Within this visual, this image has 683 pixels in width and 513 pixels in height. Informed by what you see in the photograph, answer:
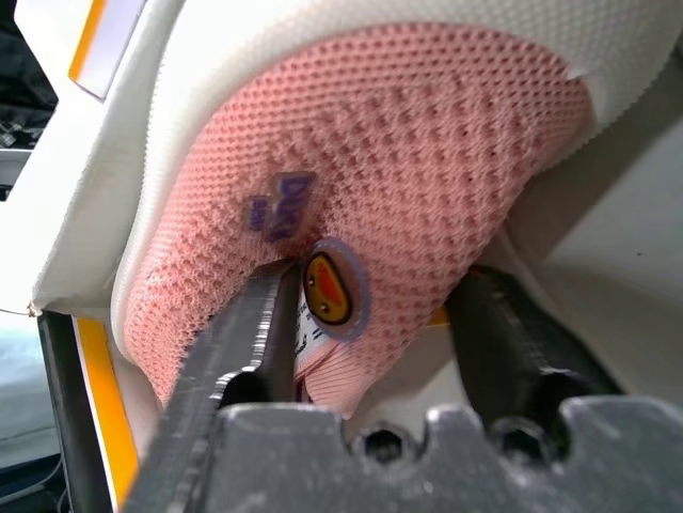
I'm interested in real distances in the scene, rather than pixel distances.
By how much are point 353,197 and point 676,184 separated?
2.43 inches

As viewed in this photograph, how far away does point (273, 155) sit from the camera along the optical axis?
0.072 m

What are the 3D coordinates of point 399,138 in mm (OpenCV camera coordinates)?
(10, -19, 67)

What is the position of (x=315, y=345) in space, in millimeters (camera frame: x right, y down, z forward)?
(-5, 22, 103)

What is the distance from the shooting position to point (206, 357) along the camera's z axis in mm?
65

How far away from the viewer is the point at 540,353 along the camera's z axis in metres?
0.064

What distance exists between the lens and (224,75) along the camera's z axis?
6.7cm

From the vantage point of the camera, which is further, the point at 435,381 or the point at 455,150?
the point at 435,381

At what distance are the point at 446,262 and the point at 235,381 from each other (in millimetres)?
40

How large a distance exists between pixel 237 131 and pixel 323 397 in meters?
0.066

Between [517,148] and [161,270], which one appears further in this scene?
[161,270]

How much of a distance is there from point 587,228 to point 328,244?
0.184 feet

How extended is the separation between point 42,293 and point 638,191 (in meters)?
0.161

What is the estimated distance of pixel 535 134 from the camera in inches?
2.57

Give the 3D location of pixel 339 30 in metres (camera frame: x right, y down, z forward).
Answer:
(0.001, -0.031, 0.058)

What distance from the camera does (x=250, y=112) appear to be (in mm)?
68

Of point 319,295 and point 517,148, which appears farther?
point 319,295

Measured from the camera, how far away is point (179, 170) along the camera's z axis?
7.8 centimetres

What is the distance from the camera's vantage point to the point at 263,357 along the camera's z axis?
2.47 inches

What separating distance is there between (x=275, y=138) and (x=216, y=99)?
0.039 ft

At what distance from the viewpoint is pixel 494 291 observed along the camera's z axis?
73mm
